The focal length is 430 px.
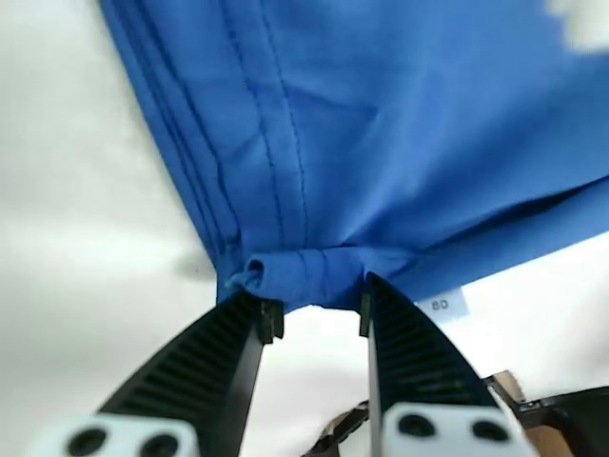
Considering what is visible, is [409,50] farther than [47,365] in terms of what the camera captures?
No

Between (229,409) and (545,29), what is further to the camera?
(545,29)

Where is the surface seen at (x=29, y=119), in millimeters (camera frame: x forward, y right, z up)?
(100, -64, 26)

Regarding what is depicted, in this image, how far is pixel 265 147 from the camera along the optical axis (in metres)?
0.117

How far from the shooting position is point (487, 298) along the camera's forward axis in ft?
0.615

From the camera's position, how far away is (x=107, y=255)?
131 mm

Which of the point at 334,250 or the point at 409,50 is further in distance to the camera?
the point at 334,250

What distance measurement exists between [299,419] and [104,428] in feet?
0.574

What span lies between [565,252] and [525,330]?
0.179ft

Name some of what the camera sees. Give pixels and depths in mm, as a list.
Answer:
- blue shirt (382, 143): 123 mm

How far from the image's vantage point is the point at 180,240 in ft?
0.435

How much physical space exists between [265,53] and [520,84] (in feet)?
0.241

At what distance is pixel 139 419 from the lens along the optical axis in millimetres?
77

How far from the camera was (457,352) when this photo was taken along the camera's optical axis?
0.096 m

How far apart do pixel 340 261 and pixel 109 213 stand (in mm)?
69

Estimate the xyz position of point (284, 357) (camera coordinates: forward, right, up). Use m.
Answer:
(0.188, -0.008, -0.056)

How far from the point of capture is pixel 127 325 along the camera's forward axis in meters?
0.154

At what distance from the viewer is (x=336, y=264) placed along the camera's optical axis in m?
0.134
